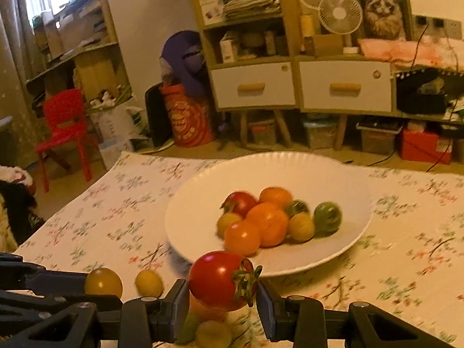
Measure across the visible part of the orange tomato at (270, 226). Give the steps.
Actual span ≈ 4.1 cm
Endpoints: (257, 205), (281, 242)
Span in pixels = √((281 − 257)² + (242 − 205)²) = 44 px
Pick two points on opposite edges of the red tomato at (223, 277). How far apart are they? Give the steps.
Actual span ≈ 2.8 cm
Endpoints: (215, 308), (230, 253)
Span in pixels = √((230 − 215)² + (308 − 253)²) = 57 px
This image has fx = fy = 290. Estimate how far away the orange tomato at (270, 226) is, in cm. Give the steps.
Depth = focal length × actual span / span in pixels = 290 × 4.1 / 44 = 27.0 cm
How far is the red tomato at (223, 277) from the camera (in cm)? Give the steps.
Depth = focal length × actual span / span in pixels = 290 × 2.8 / 57 = 14.2 cm
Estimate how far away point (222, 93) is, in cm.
122.9
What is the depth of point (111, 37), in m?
1.57
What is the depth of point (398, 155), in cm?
104.4
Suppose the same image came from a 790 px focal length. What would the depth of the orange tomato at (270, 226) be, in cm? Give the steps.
Depth = focal length × actual span / span in pixels = 790 × 4.1 / 44 = 73.6 cm
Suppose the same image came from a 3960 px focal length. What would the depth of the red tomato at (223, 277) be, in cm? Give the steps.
Depth = focal length × actual span / span in pixels = 3960 × 2.8 / 57 = 194.5 cm
